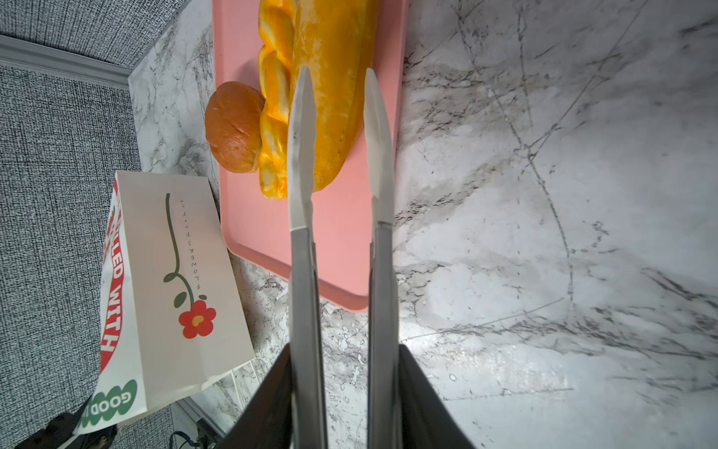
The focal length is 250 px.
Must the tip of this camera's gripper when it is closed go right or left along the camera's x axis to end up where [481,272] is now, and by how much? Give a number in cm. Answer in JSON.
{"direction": "right", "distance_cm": 9.7}

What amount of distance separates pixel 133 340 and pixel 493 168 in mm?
367

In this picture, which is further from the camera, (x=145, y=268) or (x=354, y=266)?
(x=145, y=268)

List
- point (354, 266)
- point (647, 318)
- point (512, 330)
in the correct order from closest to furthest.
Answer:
1. point (647, 318)
2. point (512, 330)
3. point (354, 266)

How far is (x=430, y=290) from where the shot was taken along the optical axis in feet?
0.670

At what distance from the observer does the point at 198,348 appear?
0.288m

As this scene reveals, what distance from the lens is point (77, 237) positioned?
0.568 metres

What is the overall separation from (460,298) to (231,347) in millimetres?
274

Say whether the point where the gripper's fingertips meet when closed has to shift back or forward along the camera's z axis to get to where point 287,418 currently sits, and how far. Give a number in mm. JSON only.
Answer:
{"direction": "back", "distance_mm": 18}

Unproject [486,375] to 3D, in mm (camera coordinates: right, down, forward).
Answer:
(103, 111, 186)

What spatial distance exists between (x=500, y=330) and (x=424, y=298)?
0.055 metres

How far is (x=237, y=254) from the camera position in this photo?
35.0 cm

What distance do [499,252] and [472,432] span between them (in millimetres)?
139

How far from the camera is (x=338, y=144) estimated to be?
0.198 meters

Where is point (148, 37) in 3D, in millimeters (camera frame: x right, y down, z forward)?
(-379, -316, 476)

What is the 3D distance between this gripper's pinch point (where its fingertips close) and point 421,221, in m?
0.132

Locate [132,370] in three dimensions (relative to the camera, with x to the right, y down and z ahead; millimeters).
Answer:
(-219, 147, 254)

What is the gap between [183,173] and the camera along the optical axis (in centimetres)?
45.9

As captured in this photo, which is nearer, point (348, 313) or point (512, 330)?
point (512, 330)

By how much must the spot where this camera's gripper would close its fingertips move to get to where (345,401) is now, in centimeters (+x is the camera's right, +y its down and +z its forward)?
(-0.2, 14.2, 18.4)

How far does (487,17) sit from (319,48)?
111 mm

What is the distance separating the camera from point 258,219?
332 mm

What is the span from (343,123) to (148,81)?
0.547 metres

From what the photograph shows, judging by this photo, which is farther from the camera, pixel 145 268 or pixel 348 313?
pixel 145 268

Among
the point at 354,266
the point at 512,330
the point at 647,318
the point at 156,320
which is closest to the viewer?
the point at 647,318

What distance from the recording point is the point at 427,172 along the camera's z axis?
19.4 cm

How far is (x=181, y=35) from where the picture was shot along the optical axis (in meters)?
0.405
